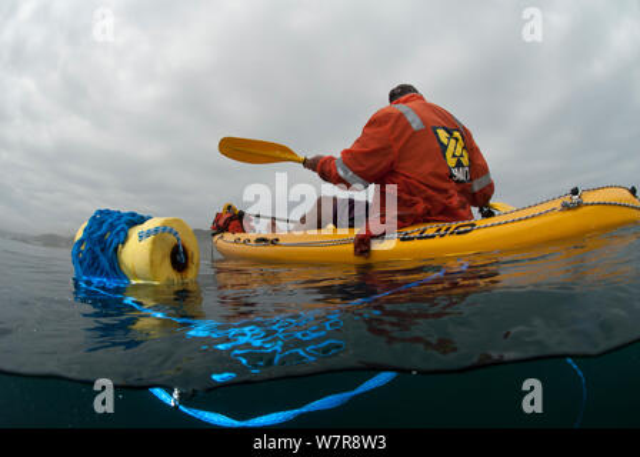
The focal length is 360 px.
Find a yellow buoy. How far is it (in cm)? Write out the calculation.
Pixel: (157, 253)
Opposite edges: (75, 240), (199, 256)
Apparent size = √((199 − 75)² + (256 − 240)²) = 125 px
Actual size ≈ 42.4 cm
Distance = focal length × actual size / apparent size = 360 × 42.4 / 125 = 122.1 cm
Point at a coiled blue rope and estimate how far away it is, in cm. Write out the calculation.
Pixel: (103, 246)
Opposite edges: (86, 277), (120, 212)
Apparent size = √((120 − 86)² + (277 − 212)²) = 73 px
Actual size ≈ 26.3 cm
Distance = focal length × actual size / apparent size = 360 × 26.3 / 73 = 129.7 cm
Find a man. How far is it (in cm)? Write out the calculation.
Pixel: (413, 163)
Opposite edges: (307, 159), (492, 180)
Apparent size = √((492 − 307)² + (180 − 159)²) = 186 px
Actual size ≈ 70.6 cm
Distance = focal length × actual size / apparent size = 360 × 70.6 / 186 = 136.6 cm
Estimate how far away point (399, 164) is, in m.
1.366
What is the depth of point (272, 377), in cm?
61.0
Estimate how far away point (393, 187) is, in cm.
137.9
